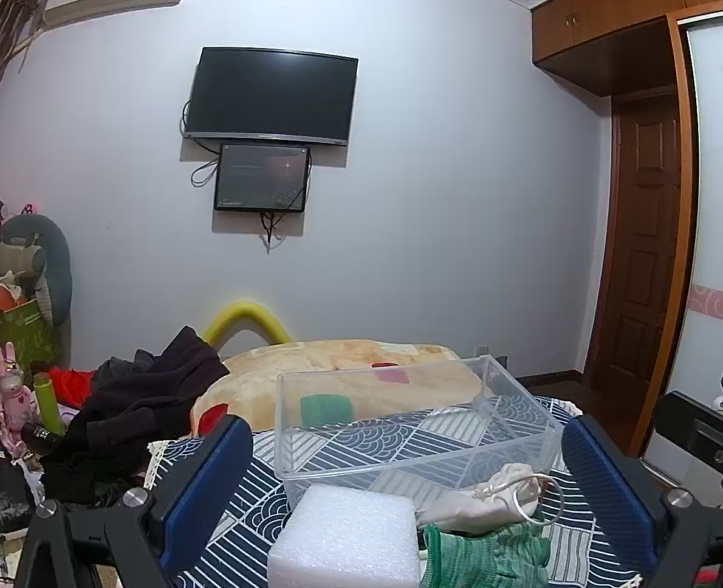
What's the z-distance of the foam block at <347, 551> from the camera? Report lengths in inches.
6.5 inches.
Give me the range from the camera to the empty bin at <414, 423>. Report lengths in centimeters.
42.5 centimeters.
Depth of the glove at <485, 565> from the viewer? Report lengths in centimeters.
16.6 centimeters.
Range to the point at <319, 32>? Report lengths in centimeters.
146.2 centimeters.
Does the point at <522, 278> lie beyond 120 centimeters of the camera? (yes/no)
Yes.
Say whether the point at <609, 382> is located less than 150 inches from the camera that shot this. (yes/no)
Yes.
